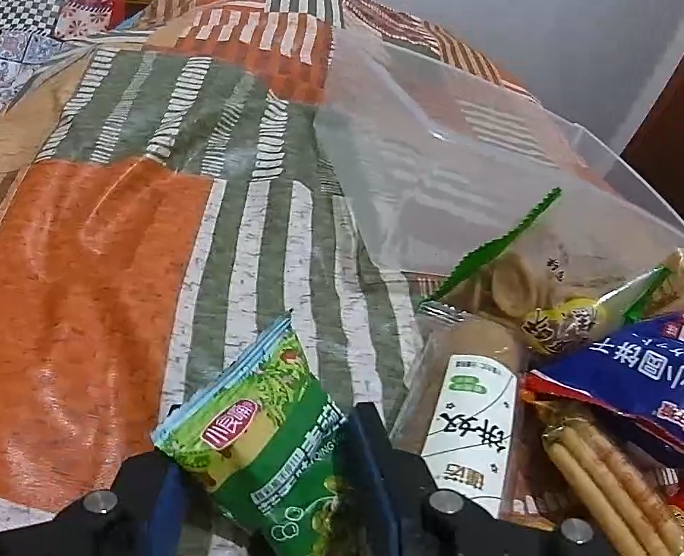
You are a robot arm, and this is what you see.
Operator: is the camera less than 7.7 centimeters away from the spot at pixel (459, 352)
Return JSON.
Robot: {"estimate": false}
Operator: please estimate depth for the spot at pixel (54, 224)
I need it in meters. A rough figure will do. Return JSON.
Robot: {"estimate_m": 0.18}
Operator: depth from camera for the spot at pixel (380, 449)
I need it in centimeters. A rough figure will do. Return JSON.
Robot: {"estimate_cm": 10}
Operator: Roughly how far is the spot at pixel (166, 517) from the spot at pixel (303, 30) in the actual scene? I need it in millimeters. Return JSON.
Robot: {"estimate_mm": 538}
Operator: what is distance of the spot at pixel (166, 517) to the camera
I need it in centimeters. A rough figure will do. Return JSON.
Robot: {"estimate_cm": 8}
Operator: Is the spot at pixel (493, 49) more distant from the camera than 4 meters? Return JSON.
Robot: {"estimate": false}
